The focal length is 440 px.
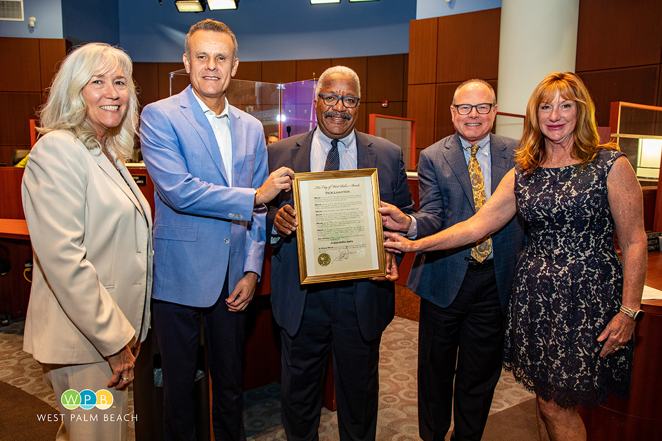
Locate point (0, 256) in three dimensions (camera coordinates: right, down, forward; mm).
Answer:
(-3339, 360, 4422)

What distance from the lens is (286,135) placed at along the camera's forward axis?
8.10 metres

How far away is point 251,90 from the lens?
7.23 meters

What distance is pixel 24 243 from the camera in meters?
4.41

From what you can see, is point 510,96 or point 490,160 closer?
point 490,160

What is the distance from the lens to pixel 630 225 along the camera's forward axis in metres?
1.61

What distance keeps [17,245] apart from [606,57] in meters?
8.10

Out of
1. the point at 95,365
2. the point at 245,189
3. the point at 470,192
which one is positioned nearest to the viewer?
the point at 95,365

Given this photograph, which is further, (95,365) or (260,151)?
(260,151)

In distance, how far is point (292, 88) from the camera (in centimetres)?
755

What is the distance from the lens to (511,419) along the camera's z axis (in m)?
2.77

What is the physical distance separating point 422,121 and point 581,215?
7360 mm

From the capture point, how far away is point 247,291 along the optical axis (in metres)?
1.82

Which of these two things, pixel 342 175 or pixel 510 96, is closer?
pixel 342 175

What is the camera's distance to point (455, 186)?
7.10 feet

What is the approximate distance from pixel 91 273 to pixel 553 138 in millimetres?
1742

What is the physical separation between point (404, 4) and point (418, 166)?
9001 millimetres

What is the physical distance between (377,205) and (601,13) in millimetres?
6769

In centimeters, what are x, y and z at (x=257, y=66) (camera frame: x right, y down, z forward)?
(-185, -390, 1109)

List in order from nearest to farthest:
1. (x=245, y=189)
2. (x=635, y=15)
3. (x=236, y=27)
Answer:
(x=245, y=189) → (x=635, y=15) → (x=236, y=27)

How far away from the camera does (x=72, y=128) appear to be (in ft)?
4.79

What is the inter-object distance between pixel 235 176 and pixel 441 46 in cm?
764

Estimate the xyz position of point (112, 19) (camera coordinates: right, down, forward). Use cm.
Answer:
(-556, -512, 1113)
